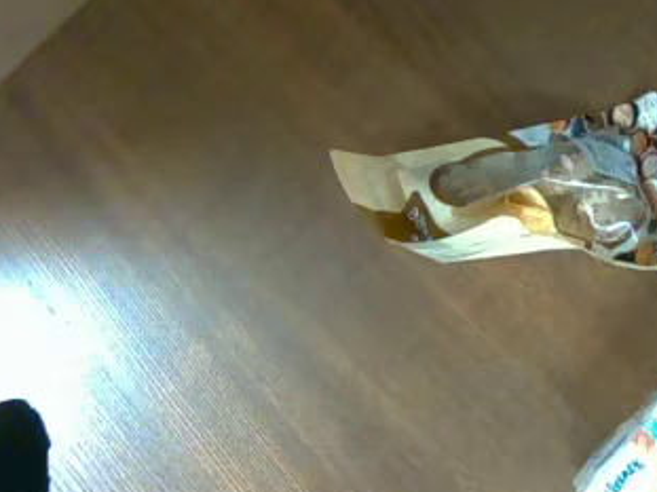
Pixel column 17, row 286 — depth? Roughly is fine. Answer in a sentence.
It's roughly 532 mm from the lens.
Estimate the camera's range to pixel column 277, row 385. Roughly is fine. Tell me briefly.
Roughly 470 mm from the viewpoint.
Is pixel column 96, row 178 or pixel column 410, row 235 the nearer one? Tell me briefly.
Pixel column 410, row 235, it seems.
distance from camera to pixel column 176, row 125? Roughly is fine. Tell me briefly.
Maybe 517 mm.
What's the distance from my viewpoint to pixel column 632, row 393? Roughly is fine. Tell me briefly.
Depth: 407 mm.
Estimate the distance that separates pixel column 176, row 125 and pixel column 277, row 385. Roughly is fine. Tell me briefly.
Just about 200 mm.
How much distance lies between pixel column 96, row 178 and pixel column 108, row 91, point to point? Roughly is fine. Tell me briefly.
Estimated: 66 mm.
